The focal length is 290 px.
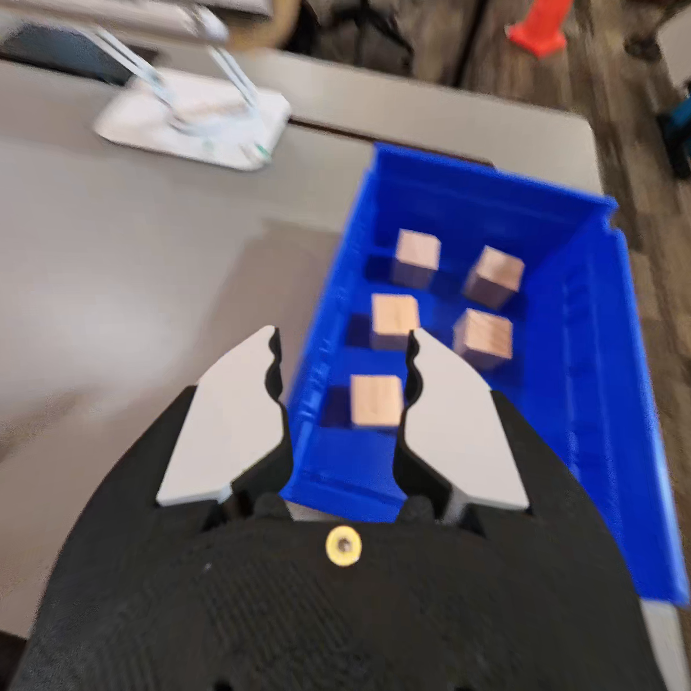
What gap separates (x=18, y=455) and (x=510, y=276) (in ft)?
1.51

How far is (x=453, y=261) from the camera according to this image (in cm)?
33.9

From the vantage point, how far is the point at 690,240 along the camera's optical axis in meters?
1.37

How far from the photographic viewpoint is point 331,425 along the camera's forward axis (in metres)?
0.26

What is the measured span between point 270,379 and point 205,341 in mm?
221

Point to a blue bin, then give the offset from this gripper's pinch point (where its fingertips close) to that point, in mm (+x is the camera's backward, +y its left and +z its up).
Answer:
[583,336], offset (-92, -196, 0)

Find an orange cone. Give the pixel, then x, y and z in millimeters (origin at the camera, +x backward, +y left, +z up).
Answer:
(538,30), at (-1897, -1264, 2064)

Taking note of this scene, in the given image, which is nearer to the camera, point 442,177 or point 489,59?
point 442,177

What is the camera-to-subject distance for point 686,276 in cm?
128.5

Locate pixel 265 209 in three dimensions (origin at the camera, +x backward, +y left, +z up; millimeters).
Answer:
(-357, 99, 167)

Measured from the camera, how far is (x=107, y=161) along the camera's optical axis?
370mm

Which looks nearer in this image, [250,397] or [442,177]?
[250,397]

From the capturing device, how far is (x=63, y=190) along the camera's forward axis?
1.139ft

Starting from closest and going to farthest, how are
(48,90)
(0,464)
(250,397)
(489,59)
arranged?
(250,397) → (0,464) → (48,90) → (489,59)

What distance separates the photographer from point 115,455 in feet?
0.79

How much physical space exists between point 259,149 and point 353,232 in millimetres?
259

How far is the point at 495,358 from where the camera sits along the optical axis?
26.0 centimetres

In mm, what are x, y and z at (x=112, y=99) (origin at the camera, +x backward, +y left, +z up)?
(-418, 336, 354)

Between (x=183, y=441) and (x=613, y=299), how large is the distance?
29.2cm
